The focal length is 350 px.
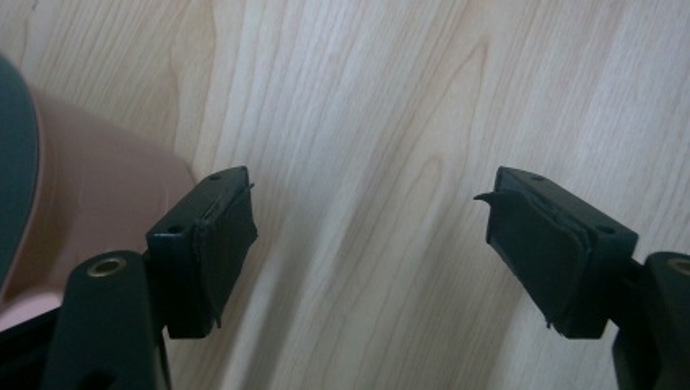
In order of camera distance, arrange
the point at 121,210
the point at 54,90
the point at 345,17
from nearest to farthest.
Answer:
the point at 121,210 < the point at 345,17 < the point at 54,90

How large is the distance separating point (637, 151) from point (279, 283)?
13.9 centimetres

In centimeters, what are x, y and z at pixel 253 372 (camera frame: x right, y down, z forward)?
(-3.7, 7.1, 14.0)

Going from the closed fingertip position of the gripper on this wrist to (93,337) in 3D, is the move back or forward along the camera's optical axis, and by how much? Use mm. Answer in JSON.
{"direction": "back", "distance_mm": 58}

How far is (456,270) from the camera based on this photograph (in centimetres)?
12.8

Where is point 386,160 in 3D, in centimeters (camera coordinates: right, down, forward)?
(1.6, -1.4, 13.8)

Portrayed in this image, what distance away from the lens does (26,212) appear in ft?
0.255

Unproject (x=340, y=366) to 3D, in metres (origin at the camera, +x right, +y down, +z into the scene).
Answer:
(-0.002, 0.065, 0.133)

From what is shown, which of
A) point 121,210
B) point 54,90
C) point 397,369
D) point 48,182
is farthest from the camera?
point 54,90

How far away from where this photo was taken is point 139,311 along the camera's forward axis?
0.190 ft

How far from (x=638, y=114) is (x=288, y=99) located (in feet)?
0.427

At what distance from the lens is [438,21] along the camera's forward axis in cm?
14.0

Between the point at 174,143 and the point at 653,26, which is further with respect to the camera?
the point at 174,143

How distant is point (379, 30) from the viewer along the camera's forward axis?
145 mm

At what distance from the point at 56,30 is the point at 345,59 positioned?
0.157 meters

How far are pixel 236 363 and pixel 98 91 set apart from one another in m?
0.145

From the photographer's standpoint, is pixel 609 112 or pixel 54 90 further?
pixel 54 90

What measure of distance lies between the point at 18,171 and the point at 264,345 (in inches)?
3.91

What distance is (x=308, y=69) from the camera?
0.492 feet

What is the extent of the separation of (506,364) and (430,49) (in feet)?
0.395

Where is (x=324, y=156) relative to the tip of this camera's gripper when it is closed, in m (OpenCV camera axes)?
(-0.018, -0.018, 0.032)

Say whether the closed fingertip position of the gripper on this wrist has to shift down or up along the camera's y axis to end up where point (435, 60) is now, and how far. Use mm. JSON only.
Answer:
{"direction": "up", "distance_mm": 55}

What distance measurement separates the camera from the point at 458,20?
139 millimetres

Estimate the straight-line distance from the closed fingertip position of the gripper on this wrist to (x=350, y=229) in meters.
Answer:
0.030

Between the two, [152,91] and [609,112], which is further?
[152,91]

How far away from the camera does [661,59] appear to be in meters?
0.123

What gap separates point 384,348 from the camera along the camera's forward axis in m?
0.131
